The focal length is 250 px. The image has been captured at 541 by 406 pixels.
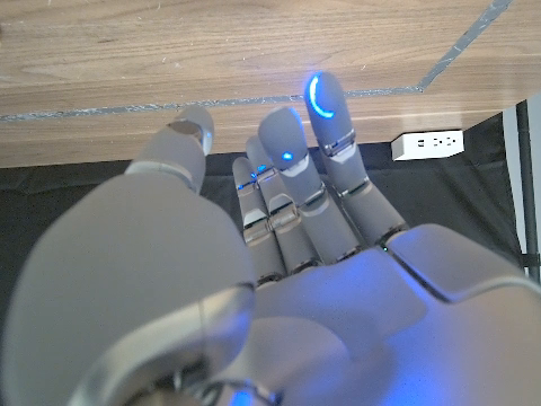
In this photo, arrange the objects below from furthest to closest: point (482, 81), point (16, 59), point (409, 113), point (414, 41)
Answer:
point (409, 113) > point (482, 81) > point (16, 59) > point (414, 41)

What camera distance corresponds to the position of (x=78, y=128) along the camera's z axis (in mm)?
443

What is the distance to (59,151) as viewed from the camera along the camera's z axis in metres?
0.56

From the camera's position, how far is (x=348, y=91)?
1.163 feet

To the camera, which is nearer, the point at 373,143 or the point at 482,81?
the point at 482,81

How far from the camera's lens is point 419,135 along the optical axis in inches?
21.14

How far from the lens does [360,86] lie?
0.34 meters

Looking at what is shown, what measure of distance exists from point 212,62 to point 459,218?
0.63 m

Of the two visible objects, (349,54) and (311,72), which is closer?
(349,54)

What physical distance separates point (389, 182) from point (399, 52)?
1.266ft

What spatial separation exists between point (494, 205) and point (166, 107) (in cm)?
71.4

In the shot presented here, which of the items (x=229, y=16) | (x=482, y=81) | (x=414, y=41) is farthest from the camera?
(x=482, y=81)

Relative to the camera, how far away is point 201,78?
31.5 cm

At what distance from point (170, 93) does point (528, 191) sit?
712 millimetres

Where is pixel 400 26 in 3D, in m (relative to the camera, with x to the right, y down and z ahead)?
(0.126, -0.156, 0.233)

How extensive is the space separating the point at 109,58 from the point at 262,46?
0.15 m

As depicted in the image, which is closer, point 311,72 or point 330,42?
point 330,42

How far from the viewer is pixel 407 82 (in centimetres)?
33.3

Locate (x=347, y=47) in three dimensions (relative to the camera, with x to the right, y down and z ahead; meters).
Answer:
(0.083, -0.151, 0.262)

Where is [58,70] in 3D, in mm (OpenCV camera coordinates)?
(-218, -126, 296)

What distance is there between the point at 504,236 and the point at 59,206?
103.8 centimetres

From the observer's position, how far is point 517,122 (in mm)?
501

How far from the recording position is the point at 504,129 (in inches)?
20.66
